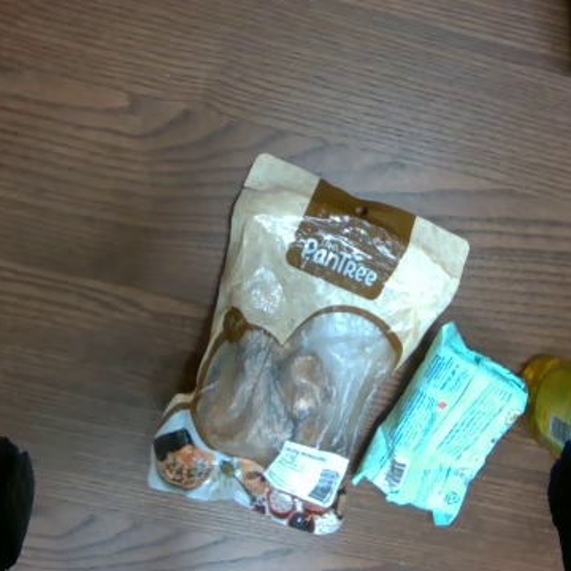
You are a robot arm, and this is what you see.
Q1. If the printed barcode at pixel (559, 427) were slid sideways to the nearer side edge of the photo, which edge would it reach, right or left?
[1] left
[2] right
A1. 2

Q2. Where should a text box go to avoid covering the teal pouch, left or right?
[1] right
[2] left
A2. 2

Q3. Drag the teal pouch horizontally toward the nearest side edge of the frame. Which of its sides is at the back, right or left?
[1] left
[2] right
A3. 1

Q4. Suppose a robot must pull the printed barcode, not push it, so it lines up with the image centre. Which side of the printed barcode should the gripper hold, right or left?
[1] left
[2] right
A4. 1

